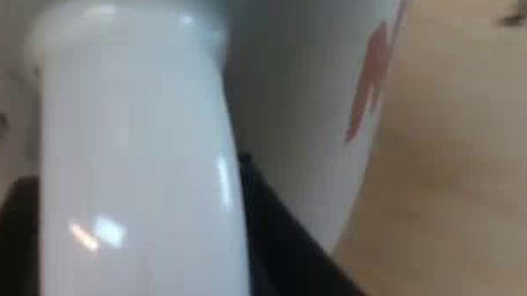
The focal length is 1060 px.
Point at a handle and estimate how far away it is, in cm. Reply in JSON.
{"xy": [141, 206], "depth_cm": 8.0}
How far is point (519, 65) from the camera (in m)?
0.288
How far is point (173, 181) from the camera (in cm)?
8.2
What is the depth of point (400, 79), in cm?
28.5
